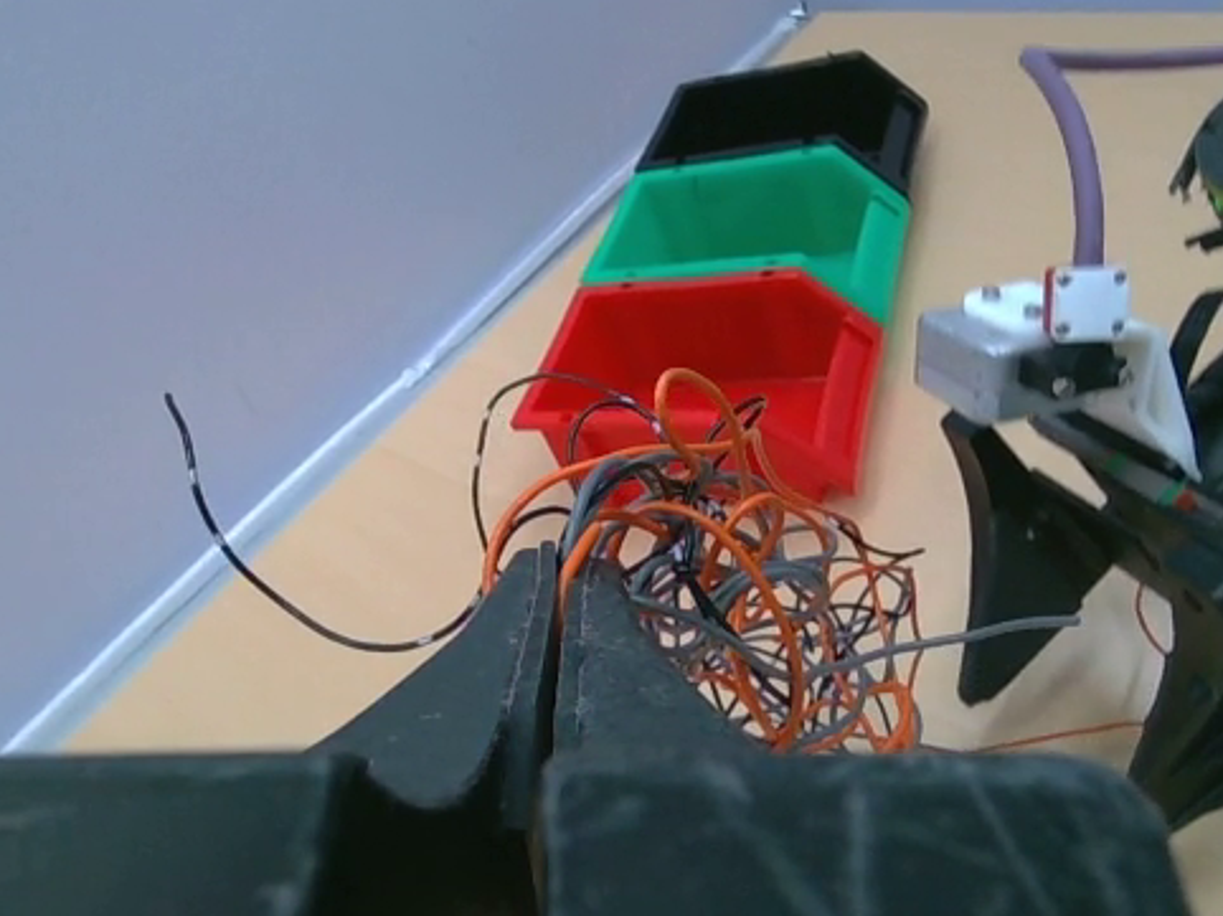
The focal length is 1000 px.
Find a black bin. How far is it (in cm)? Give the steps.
Location: (843, 100)
Endpoints: (672, 102), (922, 126)
Apparent span = √((922 − 672)² + (126 − 102)²) = 251 px
Physical span ≈ 18.1 cm
Depth = focal length × physical span ÷ apparent span = 1000 × 18.1 ÷ 251 = 72.1 cm
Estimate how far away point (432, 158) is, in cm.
72.6
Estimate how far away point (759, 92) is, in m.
0.731
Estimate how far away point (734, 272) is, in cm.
56.7
